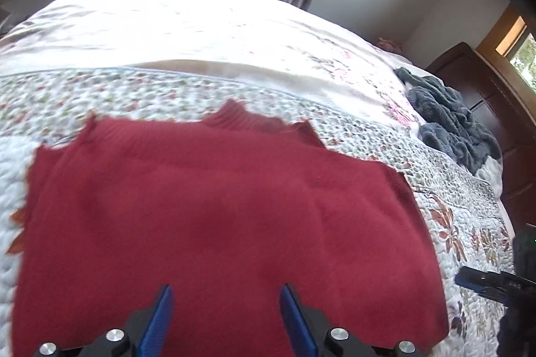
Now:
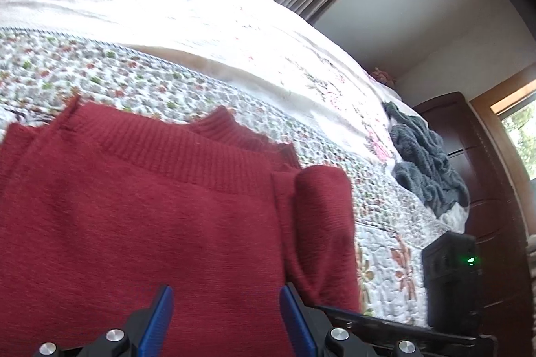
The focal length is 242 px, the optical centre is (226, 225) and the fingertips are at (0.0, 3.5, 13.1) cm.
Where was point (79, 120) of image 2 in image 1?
[99, 134]
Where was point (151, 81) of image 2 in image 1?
[160, 91]
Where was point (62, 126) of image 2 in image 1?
[83, 142]
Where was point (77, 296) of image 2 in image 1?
[111, 282]
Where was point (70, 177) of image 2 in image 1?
[97, 181]
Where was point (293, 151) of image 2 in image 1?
[310, 128]
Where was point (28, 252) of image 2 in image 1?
[64, 250]
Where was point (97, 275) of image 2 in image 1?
[129, 260]
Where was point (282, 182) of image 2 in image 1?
[304, 157]
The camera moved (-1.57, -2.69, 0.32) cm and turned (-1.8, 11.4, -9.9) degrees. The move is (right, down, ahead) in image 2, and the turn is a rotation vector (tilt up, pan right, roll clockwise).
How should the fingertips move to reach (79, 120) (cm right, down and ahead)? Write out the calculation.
Match in image 1: (99, 134)
Lens distortion: large, but it mostly cancels out here
With the camera's turn undone = (99, 134) rotated by (1.8, -11.4, 9.9) degrees = (49, 84)
Disparity in y = 84 - 120 = -36 px
Pixels from centre = 84 - 225 = -141 px
Depth = (focal length * move down - pixels from centre * move ahead) / disparity = (242 * (-2.69) - (-141) * 0.32) / (-36) = (-650.98 - (-45.12)) / (-36) = -605.86 / (-36) = 16.8 cm
Right of the camera ~ -12.8 cm
Down from the camera ~ -9.1 cm
Offset = (right, down, depth) - fingertips = (-12.8, -9.1, 16.8) - (0.0, 3.5, 13.1) = (-12.8, -12.6, 3.7) cm
Is that point where the fingertips would close? no
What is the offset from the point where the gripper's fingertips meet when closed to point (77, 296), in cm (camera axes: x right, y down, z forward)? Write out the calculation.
Match in image 1: (111, 282)
Lens distortion: too large to triangulate
Depth ~ 12.9 cm
Right of the camera ~ -9.6 cm
Down from the camera ~ 4.6 cm
Offset = (right, down, depth) - fingertips = (-9.6, 4.6, 12.9) - (0.0, 3.5, 13.1) = (-9.6, 1.1, -0.2) cm
Is that point where the fingertips would close? no
